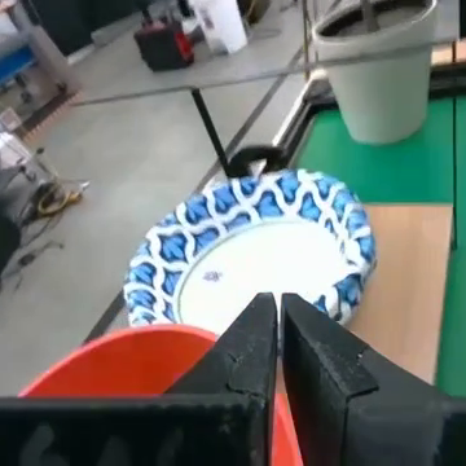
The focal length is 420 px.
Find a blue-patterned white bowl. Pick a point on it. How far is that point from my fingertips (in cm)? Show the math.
Where the fingertips would meet: at (278, 310), depth ≈ 11.0 cm
Blue-patterned white bowl: at (271, 232), depth ≈ 35.6 cm
Forward = object depth − fingertip depth = 35.6 − 11.0 = 24.6 cm
Right of the fingertips ≈ 1.7 cm
Down from the fingertips ≈ -2.3 cm
Total distance = √(forward² + right² + down²) = √(24.6² + 1.7² + (-2.3)²) = 24.8 cm
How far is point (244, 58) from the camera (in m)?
3.471
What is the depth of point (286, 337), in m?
0.088
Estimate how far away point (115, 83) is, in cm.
412.5
